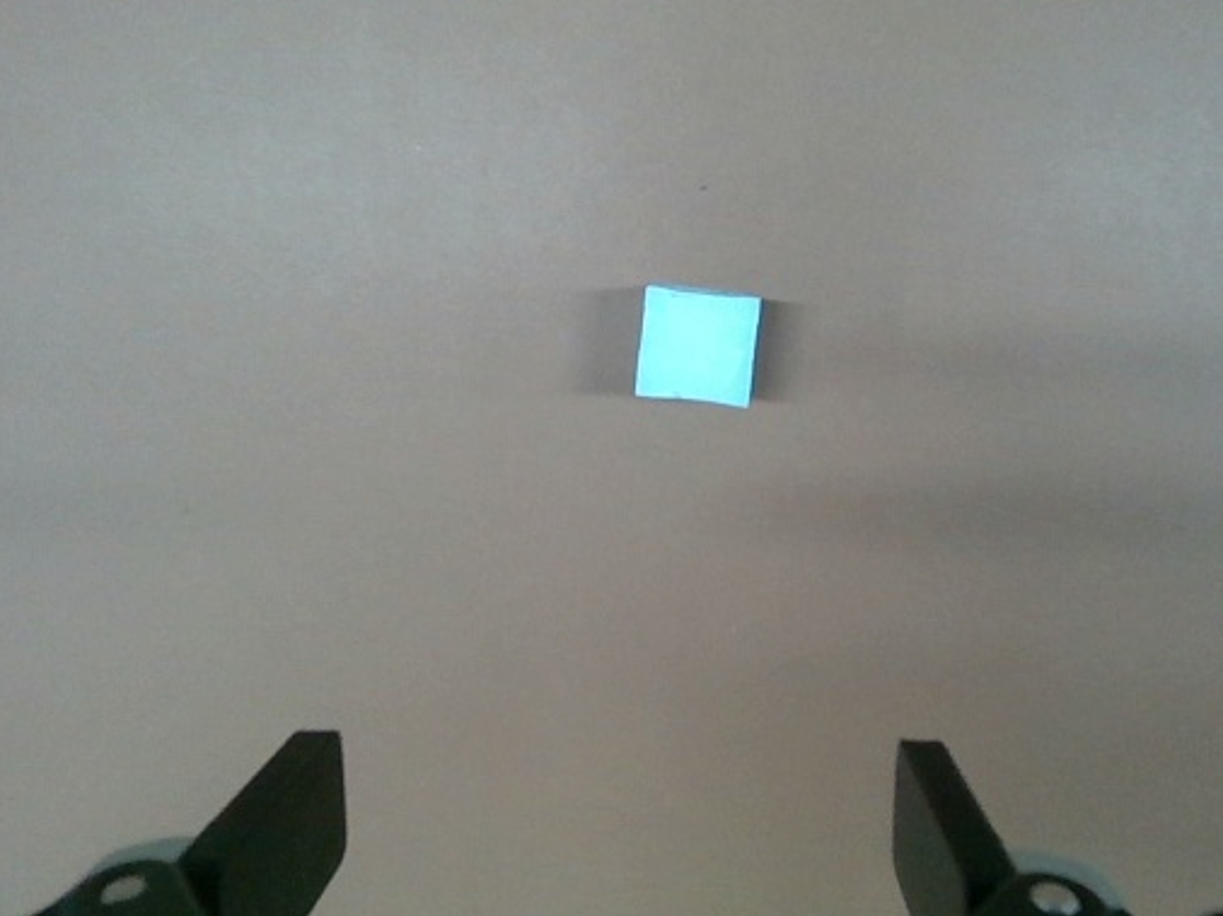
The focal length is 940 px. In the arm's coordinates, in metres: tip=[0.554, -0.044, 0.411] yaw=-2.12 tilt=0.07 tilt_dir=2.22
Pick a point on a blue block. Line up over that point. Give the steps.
Blue block: at (702, 332)
Where the gripper would land: (679, 439)
Offset right in the picture ≈ 0.015 m
Offset up in the picture ≈ 0.065 m
Picture right, in the arm's axes = (cos(yaw), sin(yaw)) = (cos(-2.12), sin(-2.12)) = (-0.522, -0.853)
Picture up, in the arm's axes = (-sin(yaw), cos(yaw)) = (0.853, -0.522)
Move = offset right × picture right + offset up × picture up = 0.015 × (-0.522, -0.853) + 0.065 × (0.853, -0.522) = (0.048, -0.047) m
Goal = tip + move = (0.554, -0.044) + (0.048, -0.047) = (0.602, -0.091) m
Length of the move = √(0.048² + (-0.047)²) = 0.067 m
Lined up already (within 0.02 m)? 0.067 ≥ 0.02, so no
